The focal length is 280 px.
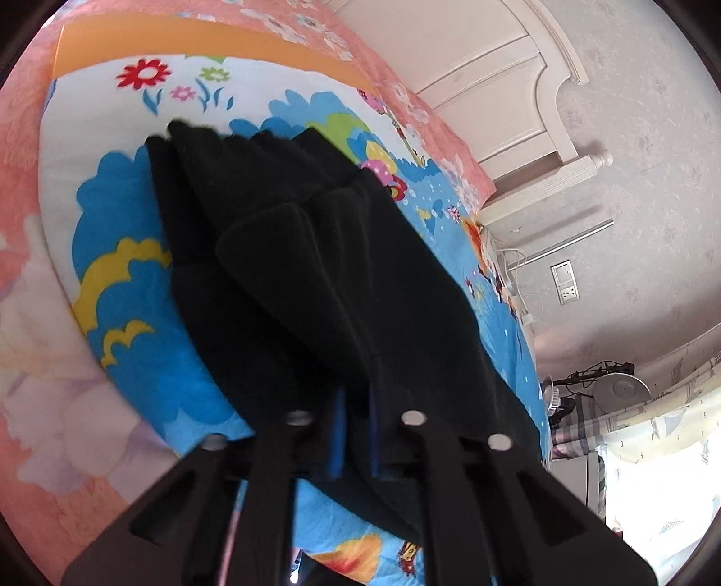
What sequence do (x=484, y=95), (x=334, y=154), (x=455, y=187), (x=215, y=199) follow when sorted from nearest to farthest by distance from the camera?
(x=215, y=199) → (x=334, y=154) → (x=455, y=187) → (x=484, y=95)

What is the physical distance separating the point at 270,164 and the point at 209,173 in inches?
1.65

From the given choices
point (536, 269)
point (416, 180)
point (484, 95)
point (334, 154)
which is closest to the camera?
point (334, 154)

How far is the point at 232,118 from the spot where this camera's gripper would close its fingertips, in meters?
0.190

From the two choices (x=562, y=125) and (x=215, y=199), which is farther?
(x=562, y=125)

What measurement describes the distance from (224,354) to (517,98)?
39.13 inches

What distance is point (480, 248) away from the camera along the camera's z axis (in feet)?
1.671

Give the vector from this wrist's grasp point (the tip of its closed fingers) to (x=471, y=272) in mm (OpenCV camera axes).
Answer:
(175, -74, 278)

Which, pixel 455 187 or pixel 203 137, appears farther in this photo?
pixel 455 187

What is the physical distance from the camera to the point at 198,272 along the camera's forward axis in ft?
0.351

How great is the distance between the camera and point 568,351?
3.100ft

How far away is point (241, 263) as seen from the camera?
0.105 meters

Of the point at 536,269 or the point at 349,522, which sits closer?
the point at 349,522

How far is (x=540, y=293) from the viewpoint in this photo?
0.921 meters

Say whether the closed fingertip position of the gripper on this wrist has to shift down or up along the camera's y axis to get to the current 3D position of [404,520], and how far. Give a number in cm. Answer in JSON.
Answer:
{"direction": "down", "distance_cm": 10.2}

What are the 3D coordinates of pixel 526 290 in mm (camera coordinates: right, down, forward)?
(649, -24, 946)

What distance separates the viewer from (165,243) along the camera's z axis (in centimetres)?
10.6

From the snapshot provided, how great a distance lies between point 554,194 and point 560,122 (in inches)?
10.32

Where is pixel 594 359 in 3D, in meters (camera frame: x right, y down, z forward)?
(1.053, 0.279, 0.888)

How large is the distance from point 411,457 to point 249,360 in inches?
3.06

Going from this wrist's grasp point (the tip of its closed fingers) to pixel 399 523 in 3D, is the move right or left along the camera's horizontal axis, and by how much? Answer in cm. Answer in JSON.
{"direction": "right", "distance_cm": 2.5}

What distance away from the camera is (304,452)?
0.067 m

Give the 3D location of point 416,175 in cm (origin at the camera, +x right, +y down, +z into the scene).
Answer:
(9.3, -20.1, 42.2)

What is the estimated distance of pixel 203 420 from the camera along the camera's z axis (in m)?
0.093

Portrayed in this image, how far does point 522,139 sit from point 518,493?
0.962 metres

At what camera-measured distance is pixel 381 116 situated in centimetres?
41.2

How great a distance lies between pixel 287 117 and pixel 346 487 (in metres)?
0.278
